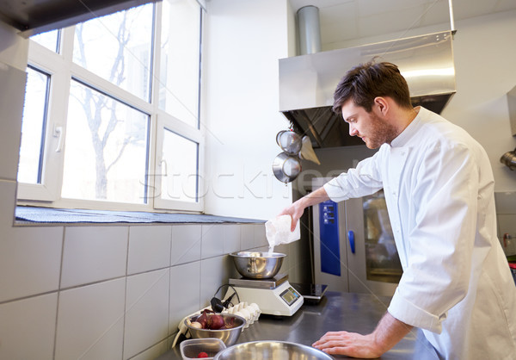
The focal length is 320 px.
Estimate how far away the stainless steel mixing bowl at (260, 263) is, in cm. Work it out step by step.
Endpoints: (228, 255), (284, 258)
Physical span ≈ 21.1 cm
Apparent span = sqrt((284 - 228)^2 + (258 - 255)^2) = 56 px
Depth = focal length * physical span / apparent span = 320 * 21.1 / 56 = 120.6 cm
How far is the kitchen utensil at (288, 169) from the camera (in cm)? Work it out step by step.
Endpoints: (273, 161), (300, 173)
Physical span ≈ 18.4 cm
Apparent span = sqrt((300 - 273)^2 + (173 - 161)^2) = 30 px
Depth = focal length * physical span / apparent span = 320 * 18.4 / 30 = 196.3 cm
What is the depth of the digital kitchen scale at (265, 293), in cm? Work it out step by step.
Endpoints: (226, 295), (301, 295)
Physical span ≈ 27.2 cm
Apparent span = 301 - 226 = 75 px
Depth = focal length * physical span / apparent span = 320 * 27.2 / 75 = 116.1 cm
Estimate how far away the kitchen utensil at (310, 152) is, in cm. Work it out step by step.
Endpoints: (305, 135), (317, 164)
Physical span ≈ 22.6 cm
Apparent span = sqrt((317 - 305)^2 + (164 - 135)^2) = 31 px
Depth = focal length * physical span / apparent span = 320 * 22.6 / 31 = 233.3 cm
